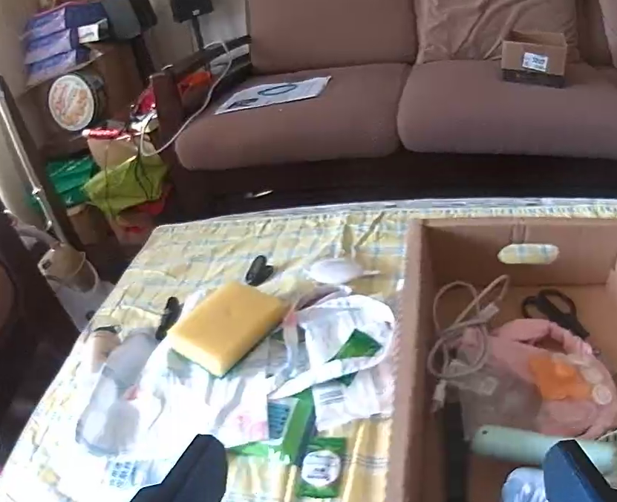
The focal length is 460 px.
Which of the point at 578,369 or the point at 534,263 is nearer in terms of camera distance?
the point at 578,369

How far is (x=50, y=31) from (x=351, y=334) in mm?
1875

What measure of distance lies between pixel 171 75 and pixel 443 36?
0.82 m

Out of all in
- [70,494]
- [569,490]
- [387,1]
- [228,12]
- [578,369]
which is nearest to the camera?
[569,490]

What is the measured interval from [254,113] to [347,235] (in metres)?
0.69

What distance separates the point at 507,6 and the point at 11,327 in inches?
62.71

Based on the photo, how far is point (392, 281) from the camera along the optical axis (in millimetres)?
507

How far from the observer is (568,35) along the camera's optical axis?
1.18 m

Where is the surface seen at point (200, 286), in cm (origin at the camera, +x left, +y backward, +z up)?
(14.1, -58.2, -4.3)

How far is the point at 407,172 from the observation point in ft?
3.58

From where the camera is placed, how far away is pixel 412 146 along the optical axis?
1053 millimetres

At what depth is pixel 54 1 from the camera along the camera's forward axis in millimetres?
1489

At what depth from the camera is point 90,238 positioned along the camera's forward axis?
5.279 feet

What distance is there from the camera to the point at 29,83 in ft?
5.14

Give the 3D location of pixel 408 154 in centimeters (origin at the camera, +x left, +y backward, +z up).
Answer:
(-23.4, -106.8, 23.7)

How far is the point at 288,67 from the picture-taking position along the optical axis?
5.092ft

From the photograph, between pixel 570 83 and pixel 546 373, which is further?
pixel 570 83

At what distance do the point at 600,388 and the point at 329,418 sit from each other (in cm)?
22.8

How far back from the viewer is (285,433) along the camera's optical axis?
357 millimetres

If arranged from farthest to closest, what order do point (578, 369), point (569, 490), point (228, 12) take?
1. point (228, 12)
2. point (578, 369)
3. point (569, 490)

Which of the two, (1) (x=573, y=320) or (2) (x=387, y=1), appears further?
(2) (x=387, y=1)

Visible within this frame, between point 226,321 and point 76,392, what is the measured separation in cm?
22.1

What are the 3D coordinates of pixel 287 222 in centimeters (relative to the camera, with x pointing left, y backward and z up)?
(3.0, -65.7, 4.1)
